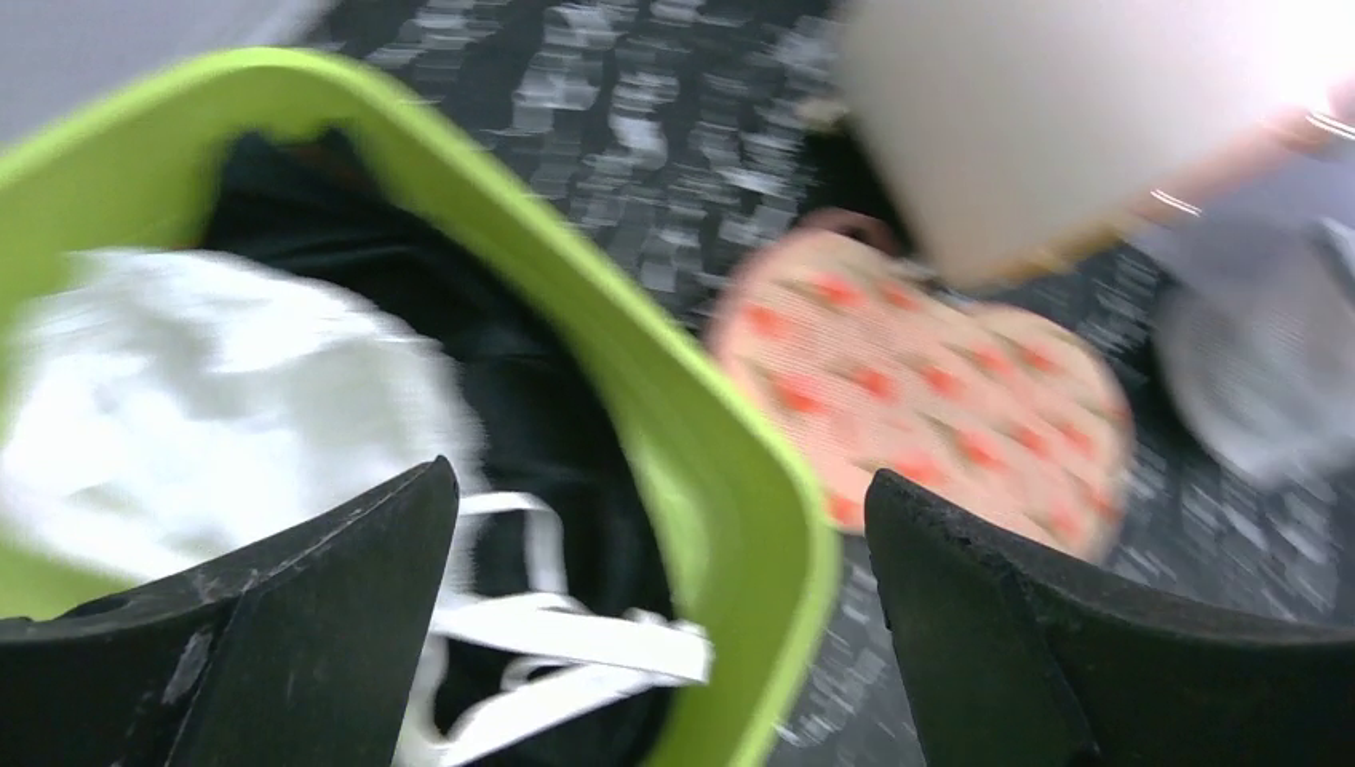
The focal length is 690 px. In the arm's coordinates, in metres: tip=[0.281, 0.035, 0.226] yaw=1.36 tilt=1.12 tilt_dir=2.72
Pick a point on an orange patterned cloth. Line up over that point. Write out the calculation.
Orange patterned cloth: pixel (967, 398)
Where the gripper would land: (519, 503)
Offset right in the picture ≈ 0.266 m
Offset up in the picture ≈ 0.067 m
Picture right, in the arm's axes = (cos(yaw), sin(yaw)) = (cos(1.36), sin(1.36)) = (0.209, 0.978)
Picture up, in the arm's axes = (-sin(yaw), cos(yaw)) = (-0.978, 0.209)
Move = offset right · picture right + offset up · picture up = 0.266 · (0.209, 0.978) + 0.067 · (-0.978, 0.209) = (-0.010, 0.274) m
Goal = tip + move = (0.281, 0.035) + (-0.010, 0.274) = (0.271, 0.309) m
Length of the move = √((-0.010)² + 0.274²) = 0.274 m
Lined up before the move (within 0.02 m)? 0.274 ≥ 0.02, so no
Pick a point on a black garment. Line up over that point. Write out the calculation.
Black garment: pixel (302, 216)
Where the gripper would land: (519, 503)
Offset right in the picture ≈ -0.090 m
Offset up in the picture ≈ 0.112 m
Picture right, in the arm's axes = (cos(yaw), sin(yaw)) = (cos(1.36), sin(1.36)) = (0.209, 0.978)
Picture up, in the arm's axes = (-sin(yaw), cos(yaw)) = (-0.978, 0.209)
Move = offset right · picture right + offset up · picture up = -0.090 · (0.209, 0.978) + 0.112 · (-0.978, 0.209) = (-0.128, -0.065) m
Goal = tip + move = (0.281, 0.035) + (-0.128, -0.065) = (0.153, -0.030) m
Length of the move = √((-0.128)² + (-0.065)²) = 0.144 m
Lined up before the move (within 0.02 m)? 0.144 ≥ 0.02, so no
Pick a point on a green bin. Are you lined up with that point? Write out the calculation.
Green bin: pixel (106, 184)
Where the gripper would land: (519, 503)
Offset right in the picture ≈ -0.159 m
Offset up in the picture ≈ 0.117 m
Picture right, in the arm's axes = (cos(yaw), sin(yaw)) = (cos(1.36), sin(1.36)) = (0.209, 0.978)
Picture up, in the arm's axes = (-sin(yaw), cos(yaw)) = (-0.978, 0.209)
Move = offset right · picture right + offset up · picture up = -0.159 · (0.209, 0.978) + 0.117 · (-0.978, 0.209) = (-0.148, -0.131) m
Goal = tip + move = (0.281, 0.035) + (-0.148, -0.131) = (0.133, -0.096) m
Length of the move = √((-0.148)² + (-0.131)²) = 0.198 m
Lined up (within 0.02 m)? 0.198 ≥ 0.02, so no
